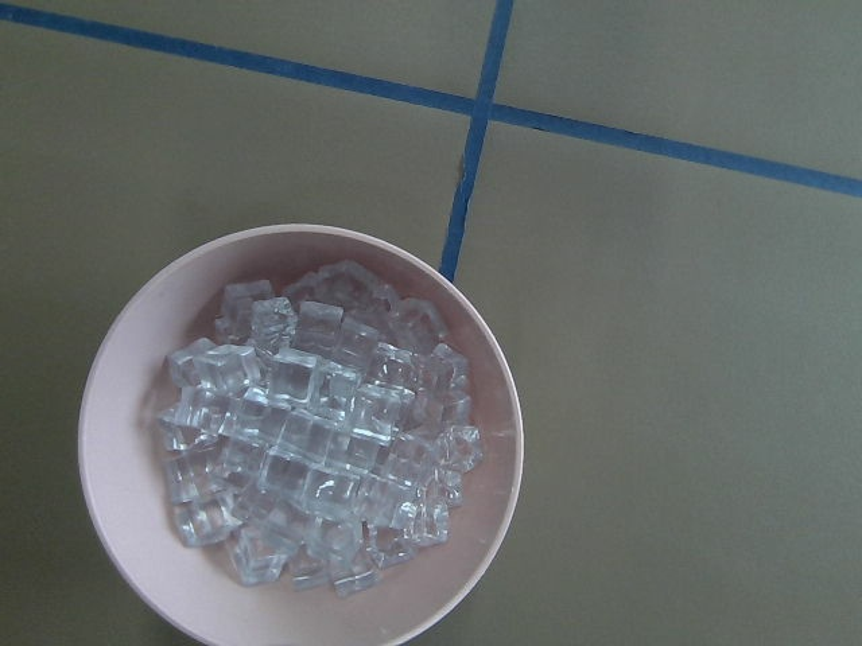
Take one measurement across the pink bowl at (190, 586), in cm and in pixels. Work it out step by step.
Real size ≈ 20.1 cm
Opposite edges: (80, 435), (521, 435)
Apparent size = 521 - 80 = 441 px
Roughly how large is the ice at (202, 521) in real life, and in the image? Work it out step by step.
Real size ≈ 2.7 cm
Opposite edges: (178, 529), (230, 514)
Apparent size = √((230 - 178)² + (529 - 514)²) = 54 px
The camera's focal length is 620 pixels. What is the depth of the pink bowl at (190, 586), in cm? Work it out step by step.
Distance = focal length · real size / apparent size = 620 · 20.1 / 441 = 28.3 cm
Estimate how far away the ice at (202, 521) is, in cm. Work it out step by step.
Distance = focal length · real size / apparent size = 620 · 2.7 / 54 = 31.0 cm
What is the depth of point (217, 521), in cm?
32.9
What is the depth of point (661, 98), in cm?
37.3
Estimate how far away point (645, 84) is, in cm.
37.2
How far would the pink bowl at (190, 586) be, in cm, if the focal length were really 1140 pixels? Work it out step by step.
Distance = focal length · real size / apparent size = 1140 · 20.1 / 441 = 52.0 cm
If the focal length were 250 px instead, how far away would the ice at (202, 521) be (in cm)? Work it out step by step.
Distance = focal length · real size / apparent size = 250 · 2.7 / 54 = 12.5 cm
